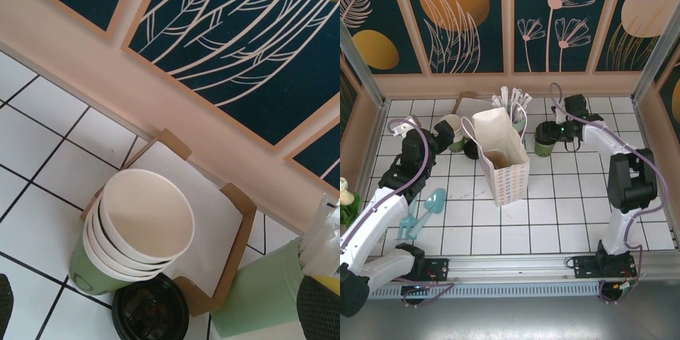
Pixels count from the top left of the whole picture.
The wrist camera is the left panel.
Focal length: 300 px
hand move to the loose black lid @ 150,314:
0.1 inches left / 8.7 inches down / 6.7 inches forward
the brown cardboard sheet @ 238,206 lateral position vs fingertips:
5.8 inches right
